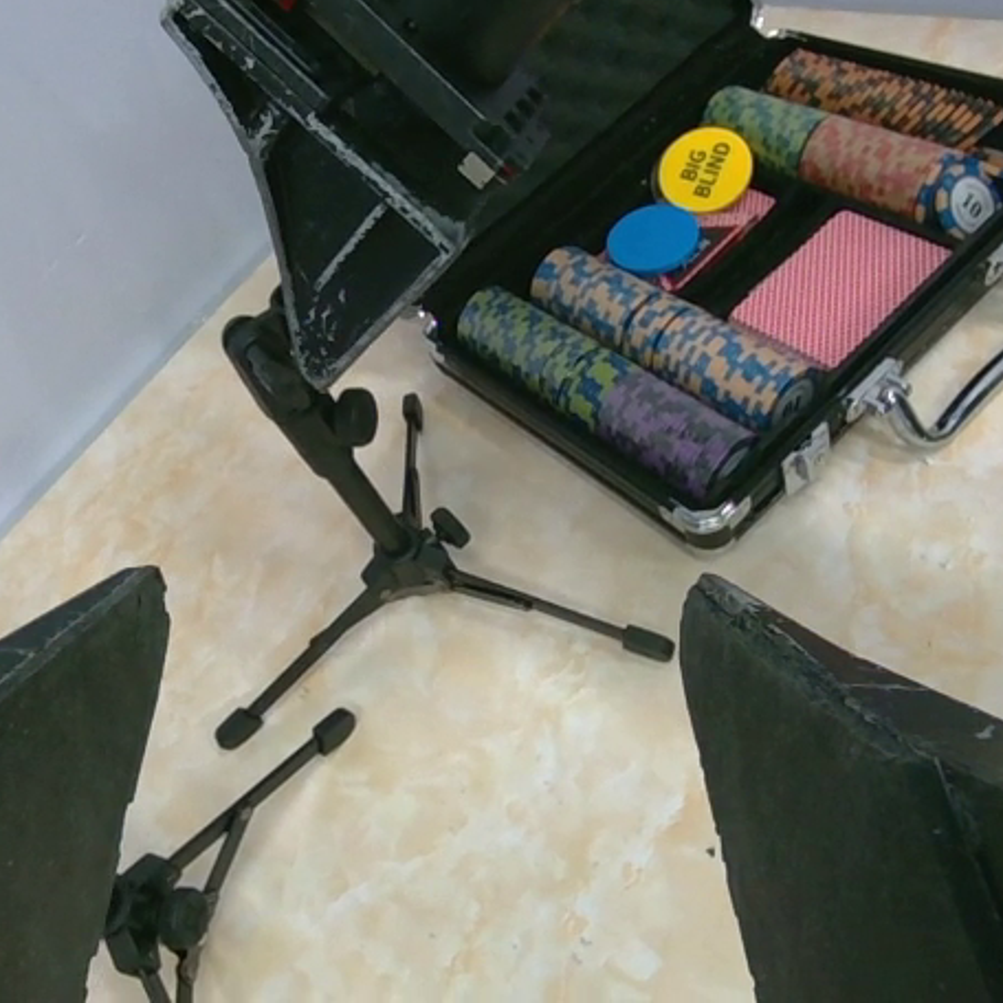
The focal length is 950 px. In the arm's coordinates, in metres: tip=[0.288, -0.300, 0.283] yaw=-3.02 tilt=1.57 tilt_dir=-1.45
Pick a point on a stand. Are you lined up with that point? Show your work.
Stand: at (331, 425)
Going straight down, the gripper lands at: (684, 972)
Offset right in the image ≈ -0.080 m
Offset up in the image ≈ 0.165 m
Image right, in the arm's axes = (cos(yaw), sin(yaw)) = (cos(-3.02), sin(-3.02)) = (-0.993, -0.121)
Image up, in the arm's axes = (-sin(yaw), cos(yaw)) = (0.121, -0.993)
Move = offset right * image right + offset up * image up = -0.080 * (-0.993, -0.121) + 0.165 * (0.121, -0.993) = (0.099, -0.154) m
Target = tip + move = (0.288, -0.300) + (0.099, -0.154) = (0.387, -0.454) m
Distance to move = sqrt(0.099^2 + (-0.154)^2) = 0.183 m
Lined up (within 0.02 m)? 0.183 >= 0.02, so no
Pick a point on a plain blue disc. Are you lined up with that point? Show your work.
Plain blue disc: at (654, 238)
Going straight down, the gripper lands at: (684, 972)
Offset right in the image ≈ 0.053 m (as if seen from straight overhead; perspective puts the point's pixel left of the landing spot)
Offset up in the image ≈ 0.353 m
Image right, in the arm's axes = (cos(yaw), sin(yaw)) = (cos(-3.02), sin(-3.02)) = (-0.993, -0.121)
Image up, in the arm's axes = (-sin(yaw), cos(yaw)) = (0.121, -0.993)
Move = offset right * image right + offset up * image up = 0.053 * (-0.993, -0.121) + 0.353 * (0.121, -0.993) = (-0.010, -0.357) m
Target = tip + move = (0.288, -0.300) + (-0.010, -0.357) = (0.278, -0.657) m
Distance to move = sqrt((-0.010)^2 + (-0.357)^2) = 0.357 m
Lined up (within 0.02 m)? 0.357 >= 0.02, so no
